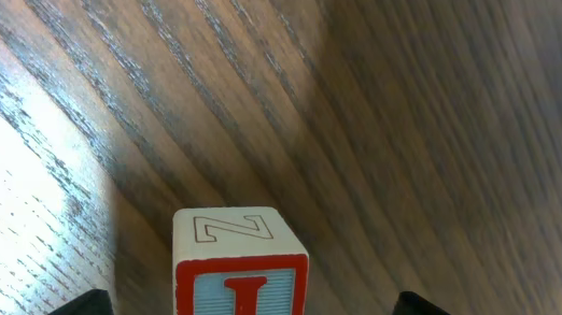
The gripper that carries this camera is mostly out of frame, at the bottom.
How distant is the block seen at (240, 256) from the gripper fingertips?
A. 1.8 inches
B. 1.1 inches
B
